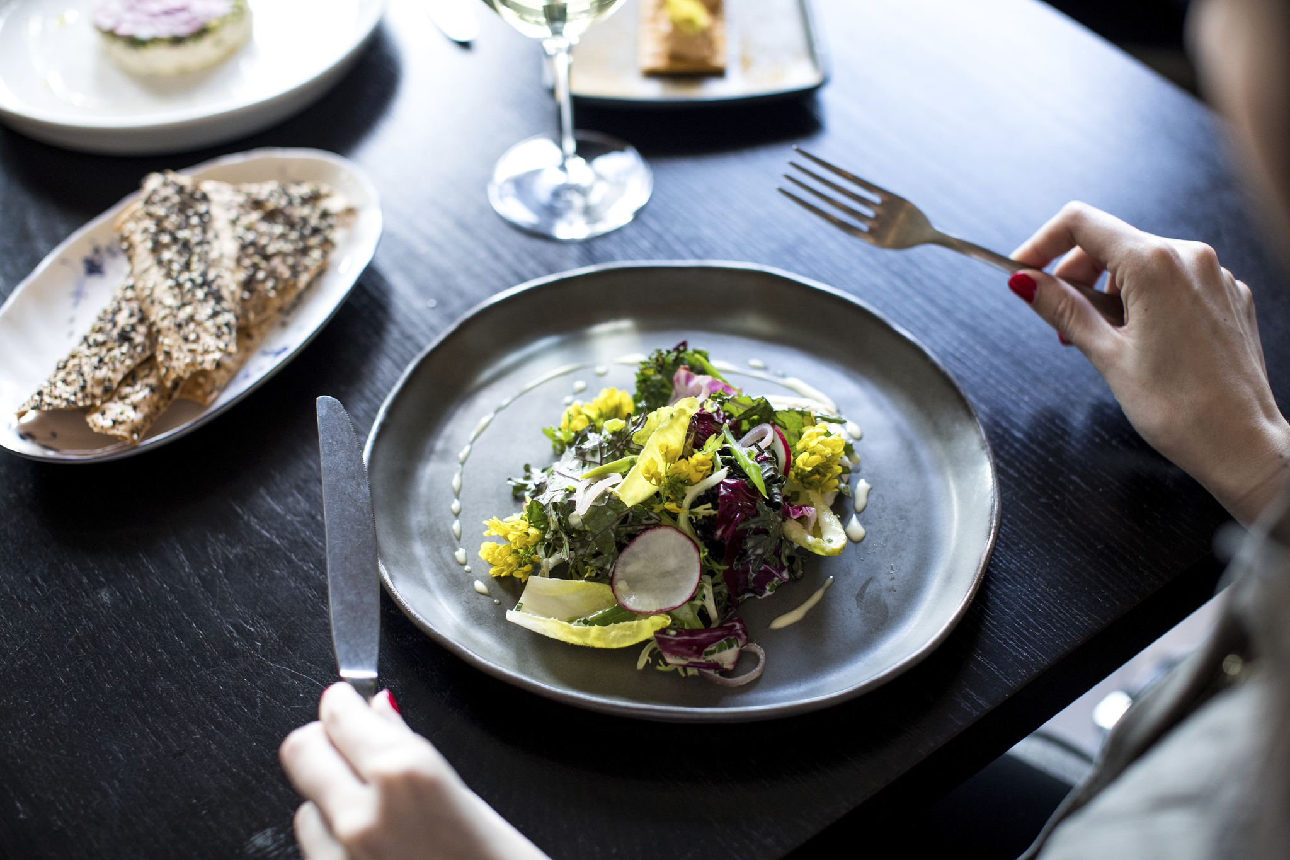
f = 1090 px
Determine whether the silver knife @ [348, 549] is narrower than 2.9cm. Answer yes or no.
Yes.
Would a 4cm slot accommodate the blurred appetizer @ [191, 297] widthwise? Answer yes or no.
No.
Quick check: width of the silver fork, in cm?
2.0
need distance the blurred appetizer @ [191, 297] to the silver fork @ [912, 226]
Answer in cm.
32.6
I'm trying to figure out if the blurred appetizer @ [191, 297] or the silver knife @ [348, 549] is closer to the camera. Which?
silver knife
